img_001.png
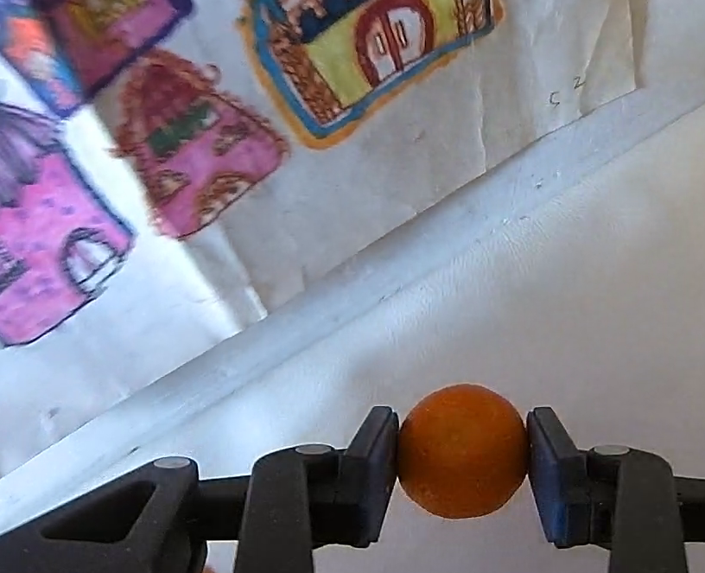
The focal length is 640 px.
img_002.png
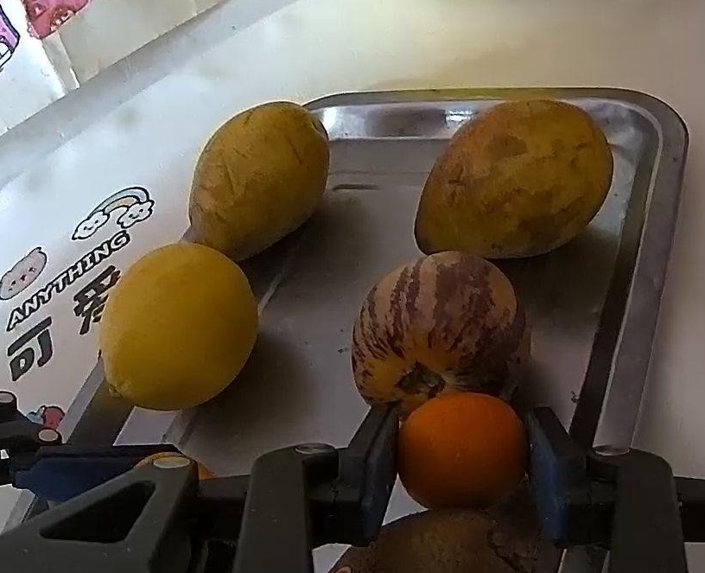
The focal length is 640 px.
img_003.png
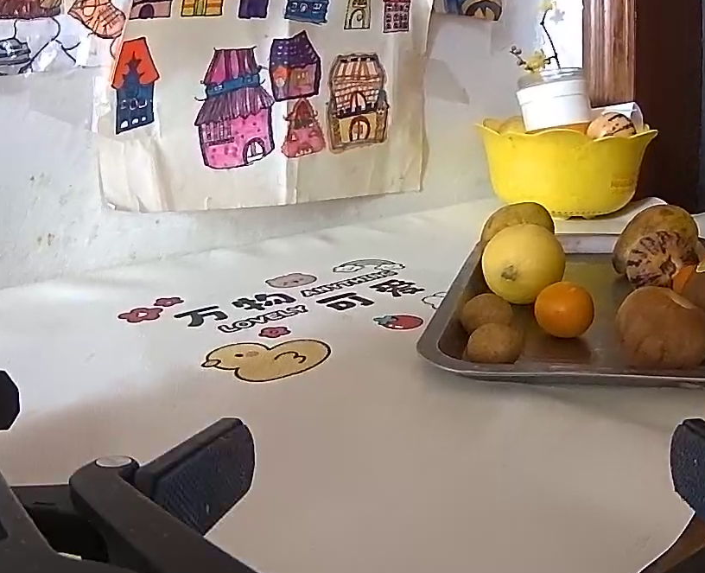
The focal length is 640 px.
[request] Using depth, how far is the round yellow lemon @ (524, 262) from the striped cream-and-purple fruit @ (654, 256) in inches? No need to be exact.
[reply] 4 inches
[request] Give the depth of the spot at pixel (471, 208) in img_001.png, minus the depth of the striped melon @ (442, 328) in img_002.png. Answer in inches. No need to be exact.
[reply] 3 inches
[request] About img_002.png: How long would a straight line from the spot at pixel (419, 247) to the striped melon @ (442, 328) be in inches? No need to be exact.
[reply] 4 inches
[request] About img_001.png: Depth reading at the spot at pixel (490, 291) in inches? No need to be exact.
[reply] 10 inches
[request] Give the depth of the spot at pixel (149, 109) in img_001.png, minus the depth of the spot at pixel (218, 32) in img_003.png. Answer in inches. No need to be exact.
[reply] -15 inches
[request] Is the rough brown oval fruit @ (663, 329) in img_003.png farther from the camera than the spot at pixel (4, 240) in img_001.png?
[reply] yes
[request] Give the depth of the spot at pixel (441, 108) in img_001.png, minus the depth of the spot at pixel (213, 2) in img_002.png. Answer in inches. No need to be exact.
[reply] -9 inches
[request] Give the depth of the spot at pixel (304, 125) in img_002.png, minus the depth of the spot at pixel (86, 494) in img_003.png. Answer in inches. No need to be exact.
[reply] 7 inches
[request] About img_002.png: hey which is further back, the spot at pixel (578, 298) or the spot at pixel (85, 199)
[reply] the spot at pixel (85, 199)
